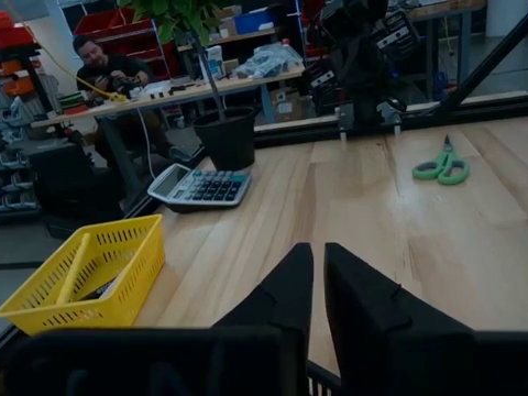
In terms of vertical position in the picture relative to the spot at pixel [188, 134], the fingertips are further down.
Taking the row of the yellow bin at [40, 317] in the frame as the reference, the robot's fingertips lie above it.
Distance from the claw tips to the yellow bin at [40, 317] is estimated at 319 mm.
